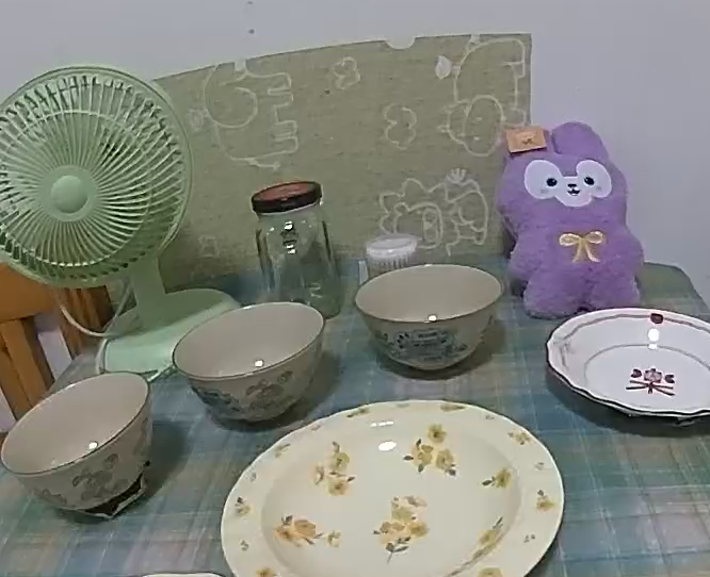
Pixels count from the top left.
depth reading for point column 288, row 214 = 648 millimetres
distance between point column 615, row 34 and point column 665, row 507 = 525 millimetres
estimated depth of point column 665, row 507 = 364 millimetres
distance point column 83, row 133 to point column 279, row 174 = 281 millimetres
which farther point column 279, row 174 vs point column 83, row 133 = point column 279, row 174
